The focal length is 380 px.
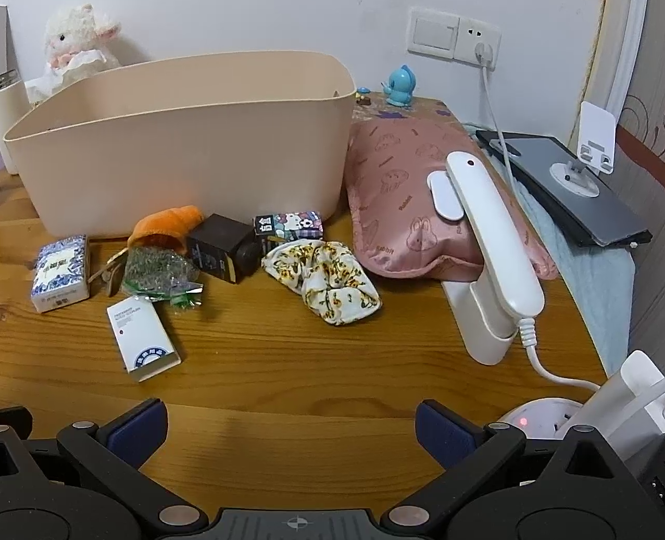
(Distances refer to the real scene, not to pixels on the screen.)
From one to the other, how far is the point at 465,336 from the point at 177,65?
403mm

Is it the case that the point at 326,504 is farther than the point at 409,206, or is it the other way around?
the point at 409,206

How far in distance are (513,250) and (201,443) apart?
21.5 cm

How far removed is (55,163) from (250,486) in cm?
26.7

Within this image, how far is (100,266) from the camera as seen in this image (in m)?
0.285

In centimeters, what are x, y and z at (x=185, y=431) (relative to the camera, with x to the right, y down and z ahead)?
(-8.1, 9.0, 19.3)

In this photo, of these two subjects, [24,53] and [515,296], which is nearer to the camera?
[515,296]

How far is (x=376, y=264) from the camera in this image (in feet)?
0.860

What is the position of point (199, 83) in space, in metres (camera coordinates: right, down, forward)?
(-0.146, -0.220, 0.396)

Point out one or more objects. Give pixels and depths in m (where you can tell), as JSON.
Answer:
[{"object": "blue-and-white patterned box", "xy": [60, 272], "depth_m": 0.246}, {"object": "white box", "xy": [142, 338], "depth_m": 0.219}, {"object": "black box", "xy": [221, 252], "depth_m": 0.263}, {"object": "orange plush", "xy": [166, 225], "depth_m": 0.259}, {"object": "pink hot-water bag", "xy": [413, 206]}, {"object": "beige bin", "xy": [194, 139], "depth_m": 0.248}]

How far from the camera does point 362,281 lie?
0.833 ft

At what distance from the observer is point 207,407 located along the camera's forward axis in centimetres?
20.6

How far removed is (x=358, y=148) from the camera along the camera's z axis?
350 mm

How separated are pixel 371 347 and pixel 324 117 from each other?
15.8 centimetres

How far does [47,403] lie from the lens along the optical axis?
190mm

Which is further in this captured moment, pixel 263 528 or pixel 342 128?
pixel 342 128

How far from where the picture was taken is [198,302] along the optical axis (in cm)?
24.5

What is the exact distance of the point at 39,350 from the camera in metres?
0.218
